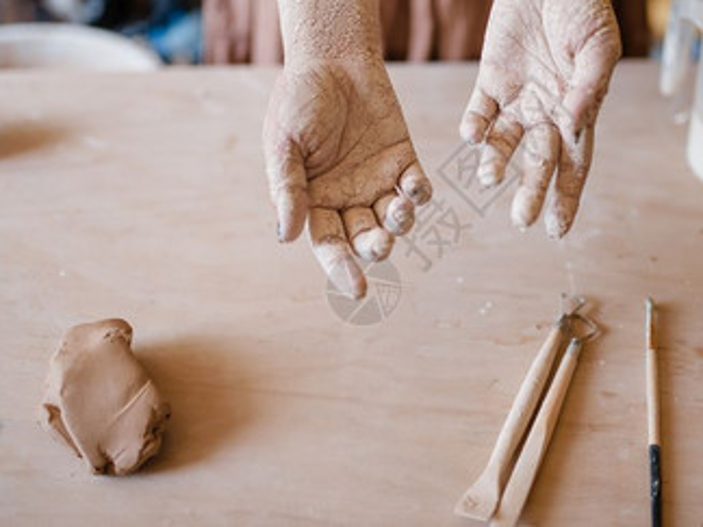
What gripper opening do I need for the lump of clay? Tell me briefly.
Around 70 millimetres across.
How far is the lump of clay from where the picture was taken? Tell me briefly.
Around 693 millimetres.
